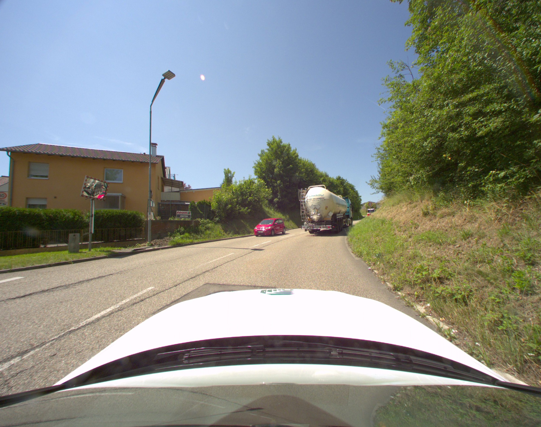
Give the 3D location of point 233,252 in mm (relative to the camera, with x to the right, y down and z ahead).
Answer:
(-1929, 1861, 9568)

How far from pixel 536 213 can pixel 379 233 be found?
5133mm

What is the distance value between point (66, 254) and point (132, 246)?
11.2 ft

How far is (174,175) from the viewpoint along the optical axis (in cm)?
3171

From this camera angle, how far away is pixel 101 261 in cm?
777

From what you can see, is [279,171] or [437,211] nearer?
[437,211]

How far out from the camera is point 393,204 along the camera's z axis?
1162cm

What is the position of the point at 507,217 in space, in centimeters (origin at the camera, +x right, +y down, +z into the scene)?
(413, 9, 358)

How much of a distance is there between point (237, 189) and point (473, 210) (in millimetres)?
21835

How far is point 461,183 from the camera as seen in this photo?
565cm

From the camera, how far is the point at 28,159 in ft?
50.3

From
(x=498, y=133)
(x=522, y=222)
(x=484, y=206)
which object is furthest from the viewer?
(x=484, y=206)

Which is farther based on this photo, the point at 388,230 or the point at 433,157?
the point at 388,230

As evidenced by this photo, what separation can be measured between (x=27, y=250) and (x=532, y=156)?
16621mm

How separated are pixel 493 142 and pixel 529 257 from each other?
3202 mm

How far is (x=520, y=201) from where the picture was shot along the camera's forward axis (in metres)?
3.50

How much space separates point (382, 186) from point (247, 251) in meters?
12.1

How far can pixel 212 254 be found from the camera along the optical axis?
8947mm

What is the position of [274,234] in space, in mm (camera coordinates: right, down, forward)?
(-19, 1769, 16705)

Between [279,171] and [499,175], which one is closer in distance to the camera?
[499,175]

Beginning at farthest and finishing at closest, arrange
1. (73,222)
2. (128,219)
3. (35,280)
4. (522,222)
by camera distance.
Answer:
1. (128,219)
2. (73,222)
3. (35,280)
4. (522,222)

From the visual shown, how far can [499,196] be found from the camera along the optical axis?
413 cm

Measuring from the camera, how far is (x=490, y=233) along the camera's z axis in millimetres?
3449
